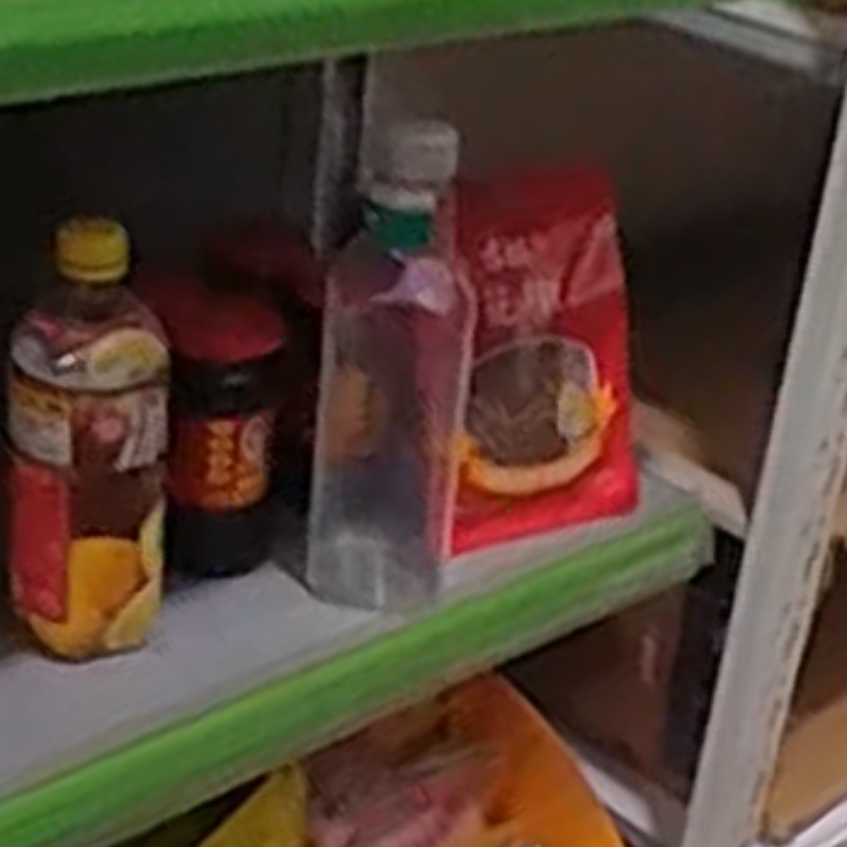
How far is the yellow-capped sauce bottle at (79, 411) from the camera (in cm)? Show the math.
Endpoints: (87, 216), (87, 661)
True span ≈ 21.1 cm
Apparent span = 661 - 216 = 445 px
Focal length ≈ 1840 px
Distance from the camera = focal length × true span / apparent span = 1840 × 21.1 / 445 = 87.2 cm
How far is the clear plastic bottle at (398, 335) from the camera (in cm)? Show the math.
Endpoints: (416, 120), (379, 612)
True span ≈ 25.4 cm
Apparent span = √((416 - 379)² + (612 - 120)²) = 493 px
Distance from the camera = focal length × true span / apparent span = 1840 × 25.4 / 493 = 94.8 cm
